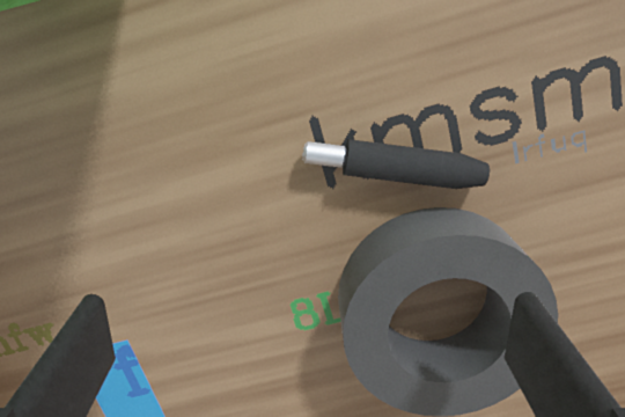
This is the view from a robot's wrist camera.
Prompt: Relative to the hand, does the roll of tape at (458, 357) fall on the left or right?
Response: Right.

Prompt: Find the gripper displacement, left-right and up-down in the camera view, that aligns it with the plug.
Response: 0.9 inches right / 1.2 inches up.

Prompt: how far the point at (480, 109) from gripper fingers
Response: About 2.8 inches.

Prompt: Please estimate how far the roll of tape lies ahead of the gripper tips along its pointing axis.
Response: About 0.9 inches.

Prompt: left/right distance from the fingertips to the point at (272, 204)
Response: 0.4 inches left.

Prompt: Along the approach axis only, how far from the fingertips to the plug?
Response: About 1.0 inches.

Prompt: What's the distance to the point at (272, 204) from the camera position?
Response: About 5.5 inches.

